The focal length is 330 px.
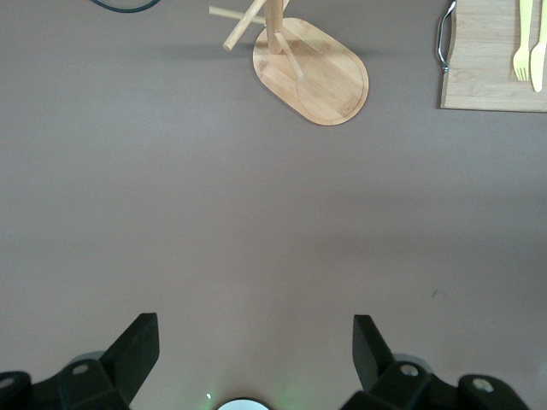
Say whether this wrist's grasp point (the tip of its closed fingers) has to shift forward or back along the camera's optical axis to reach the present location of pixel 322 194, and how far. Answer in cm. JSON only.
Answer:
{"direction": "forward", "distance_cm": 46.6}

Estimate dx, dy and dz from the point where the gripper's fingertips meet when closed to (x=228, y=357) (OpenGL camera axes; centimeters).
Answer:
(-8.9, -24.9, -52.5)

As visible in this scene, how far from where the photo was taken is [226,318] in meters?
0.67

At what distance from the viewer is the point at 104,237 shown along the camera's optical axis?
646 millimetres

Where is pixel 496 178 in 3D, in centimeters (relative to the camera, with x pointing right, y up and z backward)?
(41.8, 5.7, -62.4)

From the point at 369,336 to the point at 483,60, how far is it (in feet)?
2.07

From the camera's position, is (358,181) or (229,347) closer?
(358,181)

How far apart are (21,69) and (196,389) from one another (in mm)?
708

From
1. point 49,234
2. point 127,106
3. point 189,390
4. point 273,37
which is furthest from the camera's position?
point 189,390

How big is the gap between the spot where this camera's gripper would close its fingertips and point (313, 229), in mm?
485

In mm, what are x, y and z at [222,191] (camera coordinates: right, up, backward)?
(-102, 32, -630)

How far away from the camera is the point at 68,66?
592 mm

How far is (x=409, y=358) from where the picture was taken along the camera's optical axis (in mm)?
687

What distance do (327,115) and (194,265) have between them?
383 millimetres

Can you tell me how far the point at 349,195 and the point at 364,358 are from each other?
517 millimetres

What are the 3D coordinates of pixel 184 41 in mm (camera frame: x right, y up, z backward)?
(-163, 298, -585)

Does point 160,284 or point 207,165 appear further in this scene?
point 160,284

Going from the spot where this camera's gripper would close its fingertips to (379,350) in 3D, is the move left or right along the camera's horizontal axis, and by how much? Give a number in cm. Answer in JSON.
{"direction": "right", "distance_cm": 4.8}

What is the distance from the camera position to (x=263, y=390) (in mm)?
702

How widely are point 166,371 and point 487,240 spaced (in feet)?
2.32

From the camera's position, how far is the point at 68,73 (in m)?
0.59

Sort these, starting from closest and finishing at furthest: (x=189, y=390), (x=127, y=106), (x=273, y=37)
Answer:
(x=273, y=37)
(x=127, y=106)
(x=189, y=390)

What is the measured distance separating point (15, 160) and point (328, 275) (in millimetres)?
638

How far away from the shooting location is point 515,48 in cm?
56.8

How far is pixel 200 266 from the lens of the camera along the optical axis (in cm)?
65.5

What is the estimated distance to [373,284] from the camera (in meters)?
0.66
